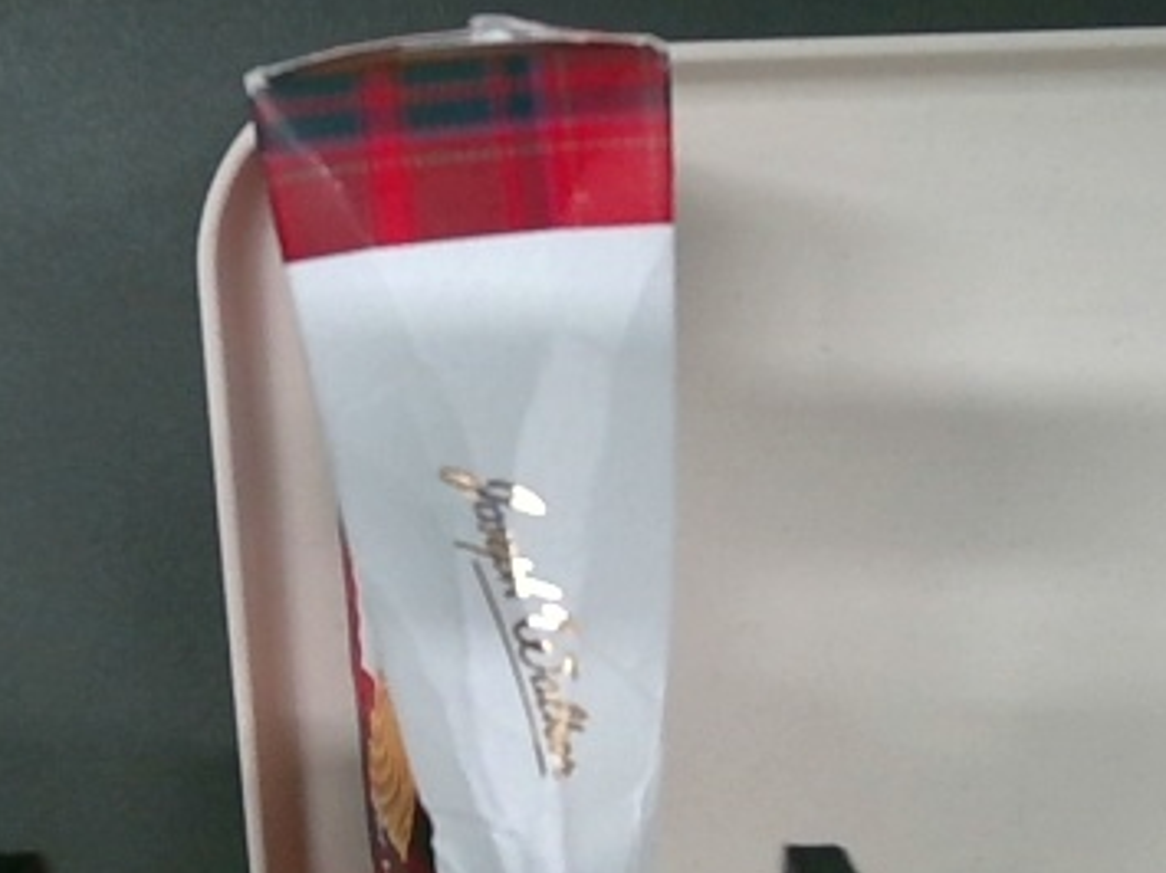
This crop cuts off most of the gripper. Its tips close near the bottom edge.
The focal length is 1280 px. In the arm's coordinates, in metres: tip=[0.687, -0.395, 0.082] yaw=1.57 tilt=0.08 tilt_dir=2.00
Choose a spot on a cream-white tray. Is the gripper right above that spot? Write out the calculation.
Cream-white tray: at (1085, 474)
Going straight down, the gripper lands at: (407, 864)
Error right in the image ≈ 0.128 m
Error up in the image ≈ 0.038 m
Image right, in the arm's axes = (cos(yaw), sin(yaw)) = (cos(1.57), sin(1.57)) = (0.001, 1.000)
Image up, in the arm's axes = (-sin(yaw), cos(yaw)) = (-1.000, 0.001)
Move = error right × image right + error up × image up = 0.128 × (0.001, 1.000) + 0.038 × (-1.000, 0.001) = (-0.038, 0.128) m
Target = tip + move = (0.687, -0.395) + (-0.038, 0.128) = (0.649, -0.267) m
Length of the move = √((-0.038)² + 0.128²) = 0.134 m
Lined up (within 0.02 m)? 0.134 ≥ 0.02, so no
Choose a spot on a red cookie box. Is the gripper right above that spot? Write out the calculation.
Red cookie box: at (494, 536)
Going straight down, the gripper lands at: (407, 864)
Error right in the image ≈ 0.009 m
Error up in the image ≈ 0.051 m
Image right, in the arm's axes = (cos(yaw), sin(yaw)) = (cos(1.57), sin(1.57)) = (0.001, 1.000)
Image up, in the arm's axes = (-sin(yaw), cos(yaw)) = (-1.000, 0.001)
Move = error right × image right + error up × image up = 0.009 × (0.001, 1.000) + 0.051 × (-1.000, 0.001) = (-0.051, 0.009) m
Target = tip + move = (0.687, -0.395) + (-0.051, 0.009) = (0.636, -0.386) m
Length of the move = √((-0.051)² + 0.009²) = 0.052 m
Lined up (within 0.02 m)? 0.052 ≥ 0.02, so no
